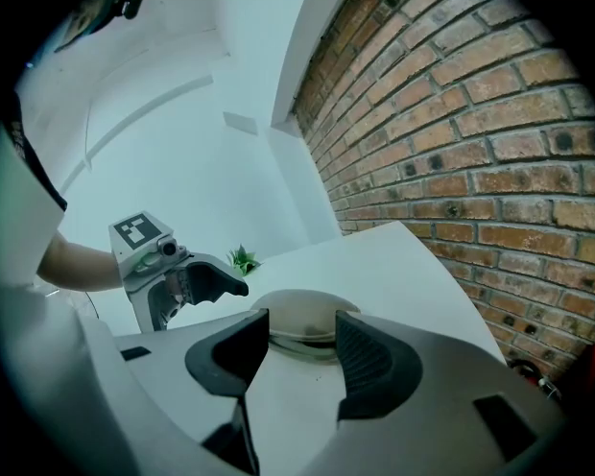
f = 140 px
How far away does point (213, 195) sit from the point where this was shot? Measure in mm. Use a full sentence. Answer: The z-distance from the camera to point (213, 195) is 775 mm.
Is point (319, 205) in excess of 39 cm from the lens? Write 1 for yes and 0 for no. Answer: 1
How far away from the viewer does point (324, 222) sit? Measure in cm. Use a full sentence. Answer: Relative to the camera, point (324, 222) sits at a depth of 83.2 cm.
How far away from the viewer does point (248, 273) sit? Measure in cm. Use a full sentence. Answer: The estimated depth of point (248, 273) from the camera is 58.0 cm.
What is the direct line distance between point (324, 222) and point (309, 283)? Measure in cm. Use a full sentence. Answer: The real-world distance between point (324, 222) and point (309, 283) is approximately 56.8 cm.
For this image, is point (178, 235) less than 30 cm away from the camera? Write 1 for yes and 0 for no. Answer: 0
